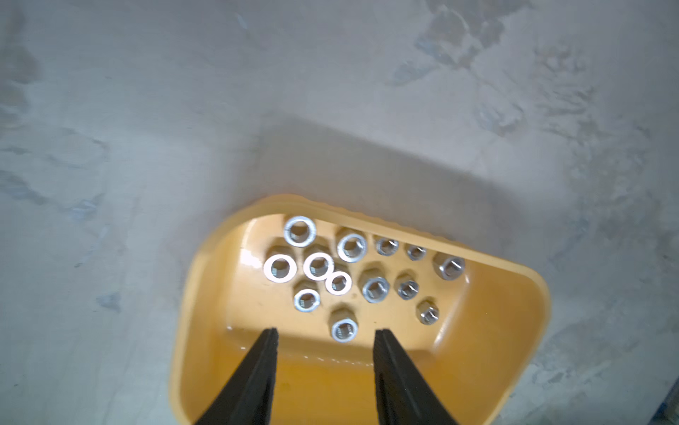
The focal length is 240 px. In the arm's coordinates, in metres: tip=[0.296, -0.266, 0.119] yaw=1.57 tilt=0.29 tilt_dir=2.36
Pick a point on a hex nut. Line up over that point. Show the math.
Hex nut: pixel (279, 267)
Going straight down, the gripper lands at: (305, 244)
Gap right in the picture ~ -0.020 m
Gap up in the picture ~ -0.021 m
Picture right, in the arm's axes = (cos(yaw), sin(yaw)) = (cos(1.57), sin(1.57)) = (0.001, 1.000)
Picture up, in the arm's axes = (-sin(yaw), cos(yaw)) = (-1.000, 0.001)
Move = gap right * picture right + gap up * picture up = -0.020 * (0.001, 1.000) + (-0.021) * (-1.000, 0.001) = (0.021, -0.020) m
New position = tip + move = (0.296, -0.266) + (0.021, -0.020) = (0.317, -0.286) m
Distance to move = sqrt(0.021**2 + (-0.020)**2) = 0.029 m
Lined up already (within 0.02 m)? 0.029 >= 0.02, so no
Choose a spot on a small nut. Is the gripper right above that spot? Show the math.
Small nut: pixel (373, 281)
Going straight down, the gripper lands at: (305, 244)
Gap right in the picture ~ 0.055 m
Gap up in the picture ~ -0.035 m
Picture right, in the arm's axes = (cos(yaw), sin(yaw)) = (cos(1.57), sin(1.57)) = (0.001, 1.000)
Picture up, in the arm's axes = (-sin(yaw), cos(yaw)) = (-1.000, 0.001)
Move = gap right * picture right + gap up * picture up = 0.055 * (0.001, 1.000) + (-0.035) * (-1.000, 0.001) = (0.035, 0.055) m
New position = tip + move = (0.296, -0.266) + (0.035, 0.055) = (0.331, -0.211) m
Distance to move = sqrt(0.035**2 + 0.055**2) = 0.065 m
Lined up (within 0.02 m)? 0.065 >= 0.02, so no
